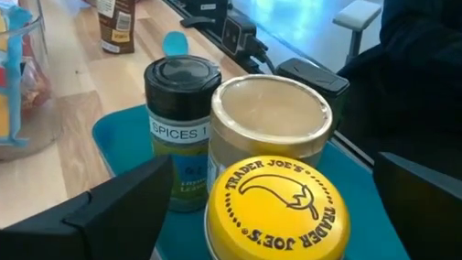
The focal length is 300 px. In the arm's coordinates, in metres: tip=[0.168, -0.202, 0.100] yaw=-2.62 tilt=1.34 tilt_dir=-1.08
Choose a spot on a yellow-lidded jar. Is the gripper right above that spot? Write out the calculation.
Yellow-lidded jar: pixel (272, 211)
Where the gripper would land: (279, 168)
Error right in the picture ≈ -0.004 m
Error up in the picture ≈ -0.019 m
Picture right, in the arm's axes = (cos(yaw), sin(yaw)) = (cos(-2.62), sin(-2.62)) = (-0.867, -0.498)
Picture up, in the arm's axes = (-sin(yaw), cos(yaw)) = (0.498, -0.867)
Move = error right × picture right + error up × picture up = -0.004 × (-0.867, -0.498) + (-0.019) × (0.498, -0.867) = (-0.006, 0.018) m
New position = tip + move = (0.168, -0.202) + (-0.006, 0.018) = (0.162, -0.184) m
Distance to move = √((-0.006)² + 0.018²) = 0.019 m
Lined up (within 0.02 m)? 0.019 < 0.02, so yes
